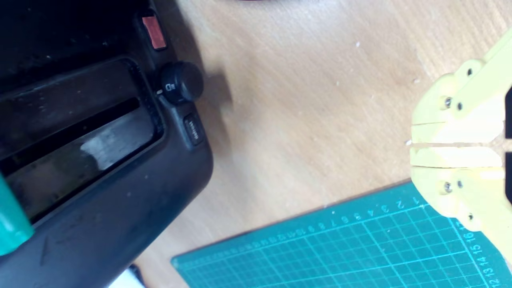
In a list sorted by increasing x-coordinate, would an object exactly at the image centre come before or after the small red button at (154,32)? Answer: after
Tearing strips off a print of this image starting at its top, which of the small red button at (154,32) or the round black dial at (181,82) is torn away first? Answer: the small red button
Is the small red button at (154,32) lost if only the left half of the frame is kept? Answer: no
